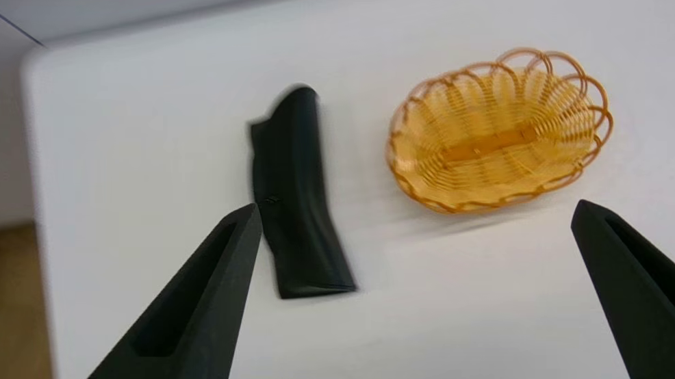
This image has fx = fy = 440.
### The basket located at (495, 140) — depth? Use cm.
38.9 centimeters

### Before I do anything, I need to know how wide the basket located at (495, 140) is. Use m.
0.122 meters

